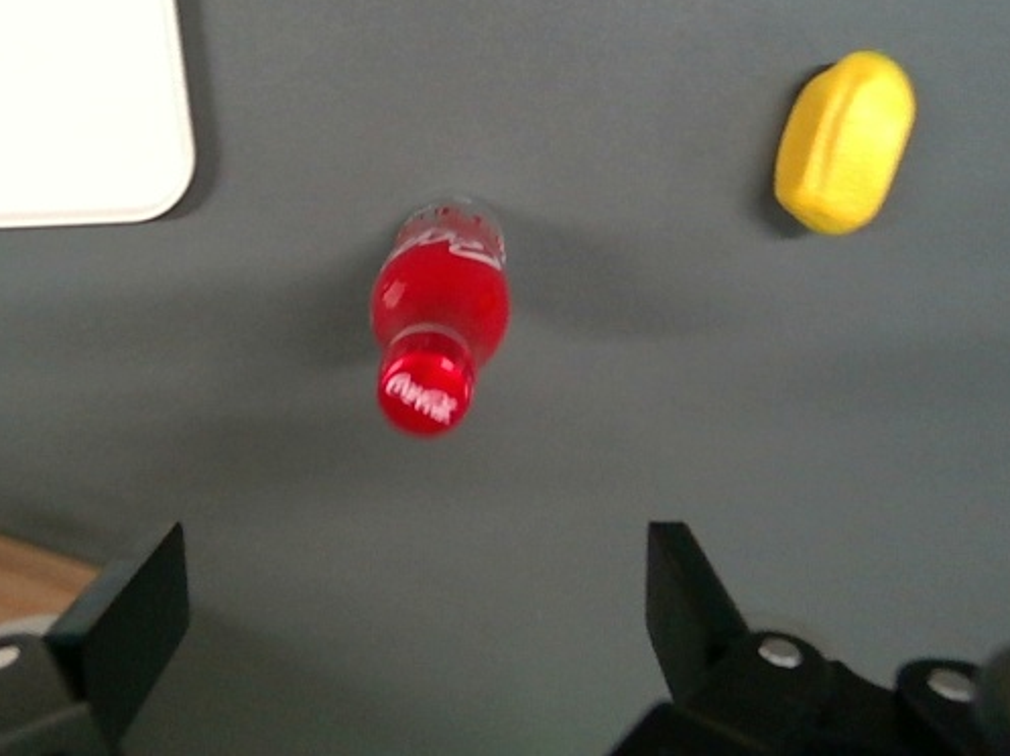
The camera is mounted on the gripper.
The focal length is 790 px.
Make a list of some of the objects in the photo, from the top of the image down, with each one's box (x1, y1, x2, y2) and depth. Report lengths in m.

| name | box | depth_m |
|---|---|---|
| yellow plastic object | [774, 51, 917, 234] | 0.338 |
| red coca-cola bottle | [372, 197, 510, 435] | 0.255 |

